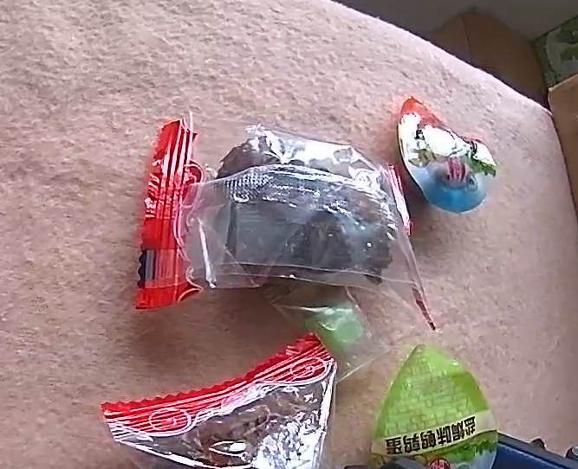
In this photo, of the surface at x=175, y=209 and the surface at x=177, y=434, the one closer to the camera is the surface at x=177, y=434.
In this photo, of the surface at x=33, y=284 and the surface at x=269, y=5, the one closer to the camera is the surface at x=33, y=284.
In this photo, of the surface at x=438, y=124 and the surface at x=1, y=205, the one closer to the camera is the surface at x=1, y=205.
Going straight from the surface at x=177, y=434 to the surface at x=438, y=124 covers 13.7 centimetres.
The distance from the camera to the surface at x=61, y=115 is 13.0 centimetres.
